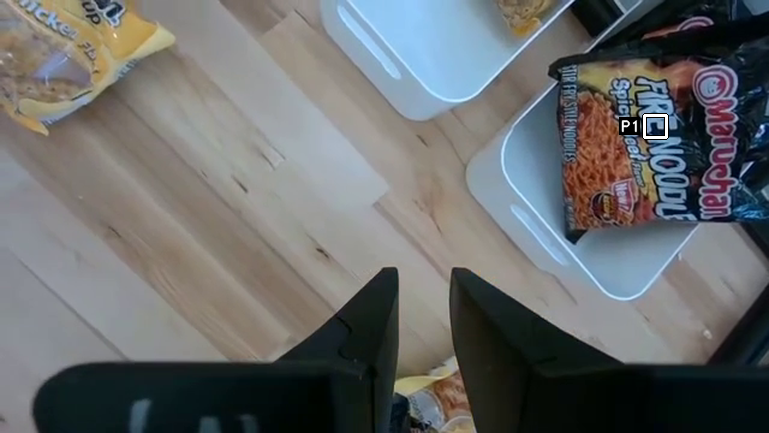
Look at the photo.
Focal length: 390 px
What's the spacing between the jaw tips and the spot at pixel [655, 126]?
Around 8.7 inches, I'd say.
